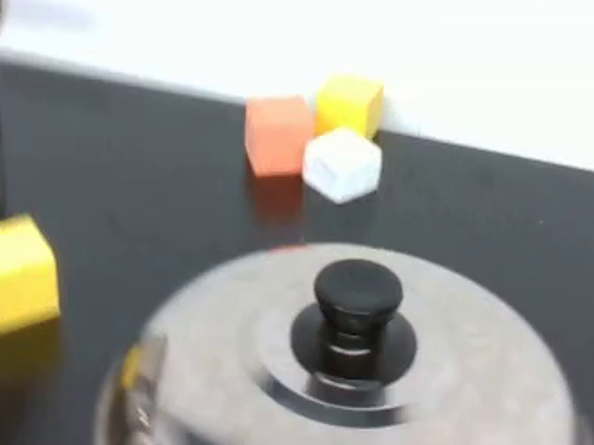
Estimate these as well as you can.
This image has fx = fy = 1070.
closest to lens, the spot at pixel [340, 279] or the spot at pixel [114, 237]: spot at pixel [340, 279]
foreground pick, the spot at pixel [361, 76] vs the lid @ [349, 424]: lid @ [349, 424]
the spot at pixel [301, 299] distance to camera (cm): 48
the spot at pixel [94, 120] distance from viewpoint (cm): 68
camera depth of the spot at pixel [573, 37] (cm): 66
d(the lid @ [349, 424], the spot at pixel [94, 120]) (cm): 33
